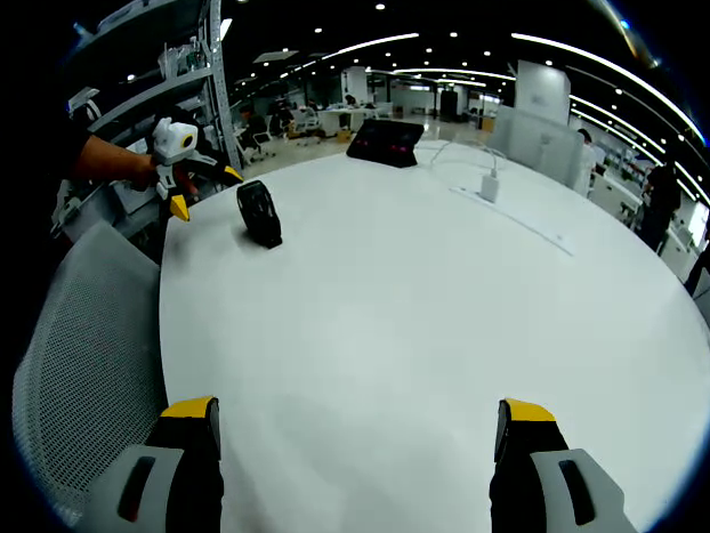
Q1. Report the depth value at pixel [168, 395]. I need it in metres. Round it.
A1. 0.16 metres.

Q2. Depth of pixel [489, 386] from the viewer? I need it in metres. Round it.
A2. 0.16 metres.

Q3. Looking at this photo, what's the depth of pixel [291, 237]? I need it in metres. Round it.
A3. 0.34 metres.

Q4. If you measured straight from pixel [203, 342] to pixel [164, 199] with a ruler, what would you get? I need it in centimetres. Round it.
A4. 25 centimetres.

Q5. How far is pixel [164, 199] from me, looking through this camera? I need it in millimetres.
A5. 292 millimetres.

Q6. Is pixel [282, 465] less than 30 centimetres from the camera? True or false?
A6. True.

